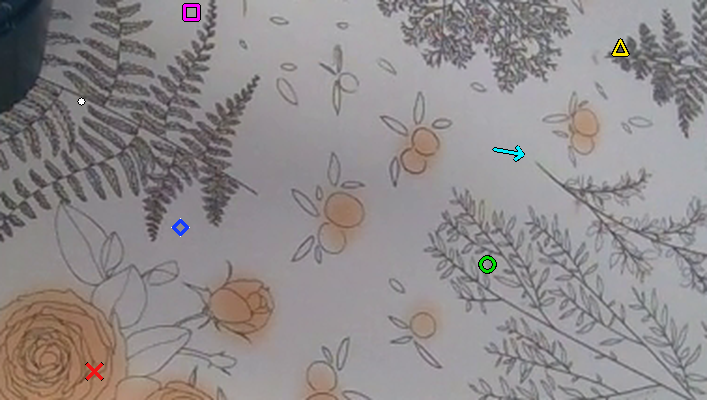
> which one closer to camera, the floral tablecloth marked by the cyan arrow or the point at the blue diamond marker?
The point at the blue diamond marker
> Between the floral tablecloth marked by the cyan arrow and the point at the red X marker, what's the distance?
15.7 cm
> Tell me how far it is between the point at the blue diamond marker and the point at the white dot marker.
4.7 cm
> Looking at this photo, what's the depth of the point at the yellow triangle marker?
30.8 cm
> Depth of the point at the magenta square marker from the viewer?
24.8 cm
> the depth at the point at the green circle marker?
26.8 cm
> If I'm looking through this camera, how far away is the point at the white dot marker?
22.8 cm
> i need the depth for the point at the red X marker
21.3 cm
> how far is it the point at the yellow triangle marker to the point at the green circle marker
9.8 cm
